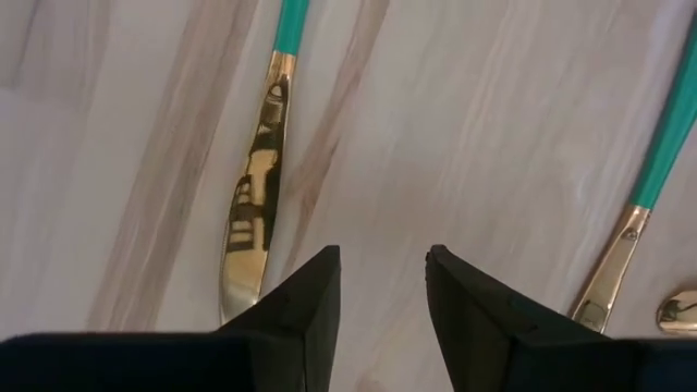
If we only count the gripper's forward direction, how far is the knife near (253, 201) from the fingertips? 39 mm.
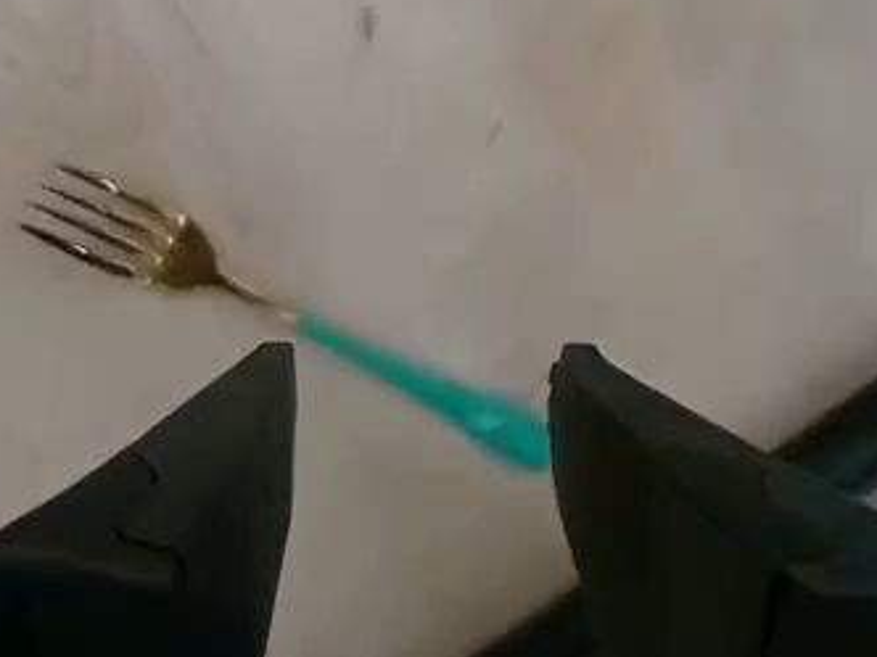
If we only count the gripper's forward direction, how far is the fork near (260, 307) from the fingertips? 120 mm.
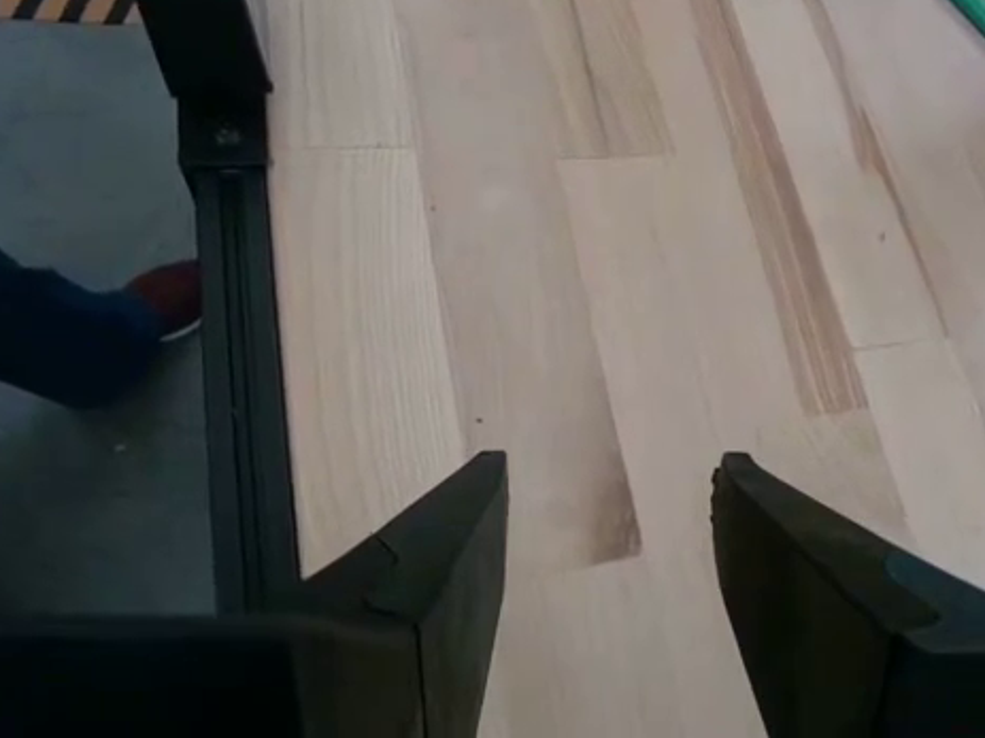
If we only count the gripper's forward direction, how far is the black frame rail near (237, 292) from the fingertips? 93 mm.
